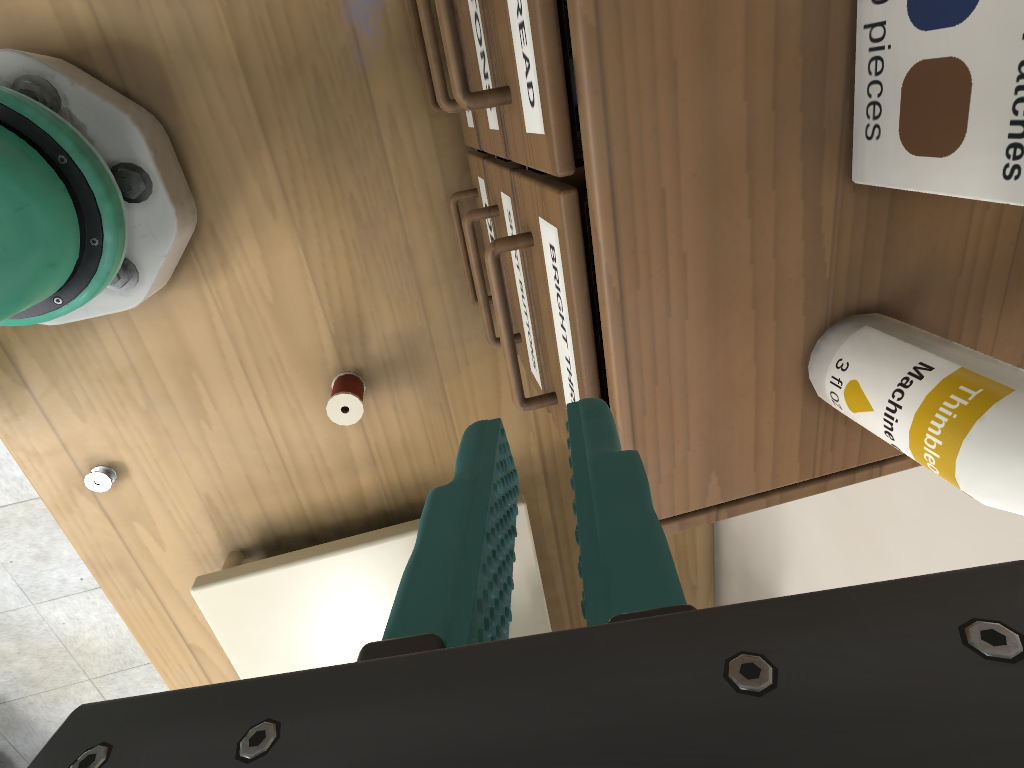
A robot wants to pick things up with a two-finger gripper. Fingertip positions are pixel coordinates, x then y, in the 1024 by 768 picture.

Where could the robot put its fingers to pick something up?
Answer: [[79, 463], [125, 487]]

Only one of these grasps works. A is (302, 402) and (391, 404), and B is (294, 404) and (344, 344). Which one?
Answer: A

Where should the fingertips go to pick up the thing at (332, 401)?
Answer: [[317, 389], [377, 397]]

